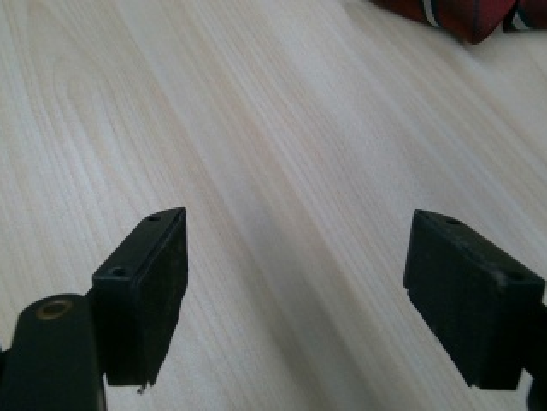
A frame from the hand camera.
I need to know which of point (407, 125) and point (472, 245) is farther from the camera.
That would be point (407, 125).
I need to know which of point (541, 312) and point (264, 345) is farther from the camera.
That would be point (264, 345).
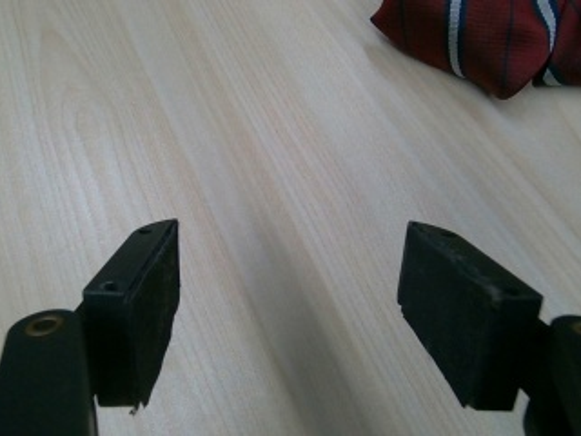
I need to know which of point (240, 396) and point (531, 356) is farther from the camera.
That would be point (240, 396).
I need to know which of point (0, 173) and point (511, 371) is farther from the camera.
That would be point (0, 173).
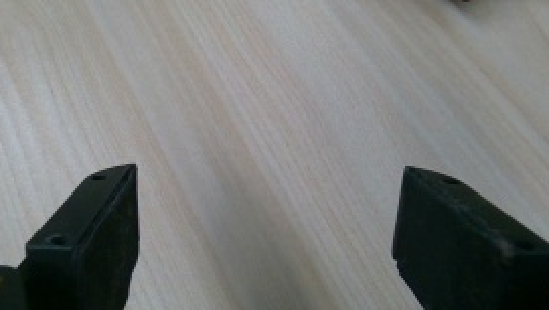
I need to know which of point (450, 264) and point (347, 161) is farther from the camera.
That would be point (347, 161).
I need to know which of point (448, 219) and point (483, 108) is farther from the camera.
That would be point (483, 108).
